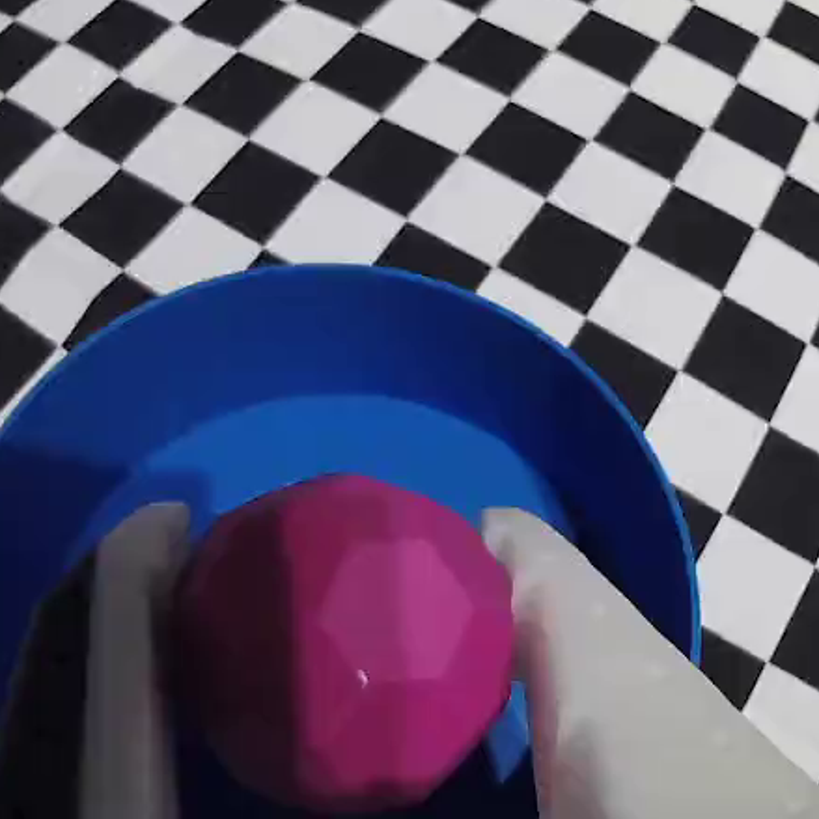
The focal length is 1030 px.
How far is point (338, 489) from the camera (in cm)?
9.9
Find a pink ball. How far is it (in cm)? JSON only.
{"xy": [344, 614], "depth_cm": 8.7}
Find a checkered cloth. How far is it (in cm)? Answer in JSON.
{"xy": [0, 133], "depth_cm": 22.3}
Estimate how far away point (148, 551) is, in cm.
10.6
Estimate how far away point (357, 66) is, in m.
0.228
